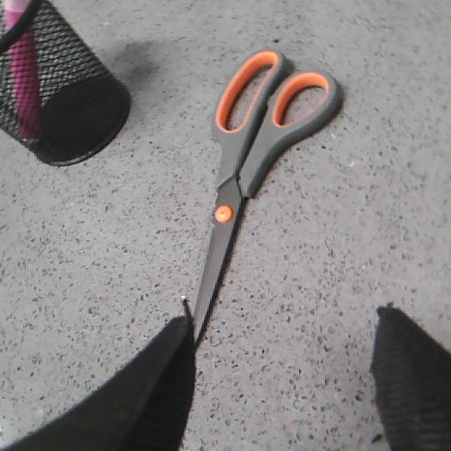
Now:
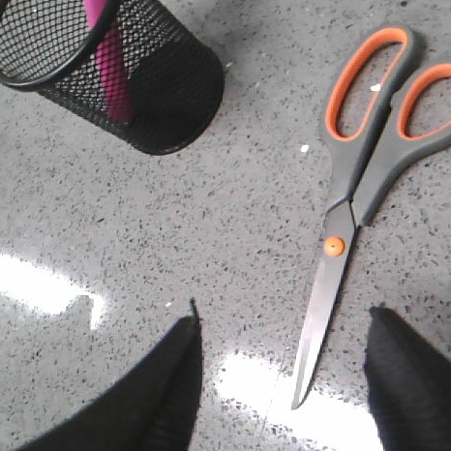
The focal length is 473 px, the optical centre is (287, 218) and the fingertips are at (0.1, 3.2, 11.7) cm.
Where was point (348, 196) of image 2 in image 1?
[236, 173]
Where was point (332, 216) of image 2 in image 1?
[222, 191]
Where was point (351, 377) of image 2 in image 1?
[239, 321]
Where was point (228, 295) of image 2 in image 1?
[127, 272]
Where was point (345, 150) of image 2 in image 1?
[232, 139]
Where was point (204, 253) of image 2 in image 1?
[105, 240]
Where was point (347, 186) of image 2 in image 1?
[235, 164]
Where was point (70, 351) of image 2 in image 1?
out of view
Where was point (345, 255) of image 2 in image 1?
[233, 220]
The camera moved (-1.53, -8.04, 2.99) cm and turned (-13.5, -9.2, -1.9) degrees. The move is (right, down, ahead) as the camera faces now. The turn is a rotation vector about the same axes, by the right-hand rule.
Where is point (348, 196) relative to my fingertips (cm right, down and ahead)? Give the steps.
Same point in image 1: (236, 173)
Lens distortion: small
Corrected for the turn = (236, 173) rotated by (13.5, 9.2, 1.9) degrees = (315, 55)
Disparity in y = 55 - 196 = -141 px
Pixels from centre = 55 - 218 = -163 px
Depth = (focal length · move down - pixels from centre · move ahead) / disparity = (473 · (-8.04) - (-163) · 2.99) / (-141) = (-3802.92 - (-487.37)) / (-141) = -3315.55 / (-141) = 23.5 cm
Right of the camera = (x - centre x) · depth / focal length = (348 - 287) · 23.5 / 473 = 3.0 cm
Down from the camera = (y - centre y) · depth / focal length = (196 - 218) · 23.5 / 473 = -1.1 cm
Offset = (right, down, depth) - fingertips = (3.0, -1.1, 23.5) - (0.1, 3.2, 11.7) = (2.9, -4.3, 11.8) cm
If I closed now, would that point be between the fingertips? no
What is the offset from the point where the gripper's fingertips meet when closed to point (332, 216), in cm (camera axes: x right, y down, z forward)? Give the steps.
Same point in image 1: (222, 191)
Lens distortion: small
Corrected for the turn = (222, 191) rotated by (13.5, 9.2, 1.9) degrees = (300, 75)
Disparity in y = 75 - 216 = -141 px
Pixels from centre = 75 - 218 = -143 px
Depth = (focal length · move down - pixels from centre · move ahead) / disparity = (473 · (-8.04) - (-143) · 2.99) / (-141) = (-3802.92 - (-427.57)) / (-141) = -3375.35 / (-141) = 23.9 cm
Right of the camera = (x - centre x) · depth / focal length = (332 - 287) · 23.9 / 473 = 2.3 cm
Down from the camera = (y - centre y) · depth / focal length = (216 - 218) · 23.9 / 473 = -0.1 cm
Offset = (right, down, depth) - fingertips = (2.3, -0.1, 23.9) - (0.1, 3.2, 11.7) = (2.2, -3.3, 12.2) cm
If I closed now, would that point be between the fingertips? no
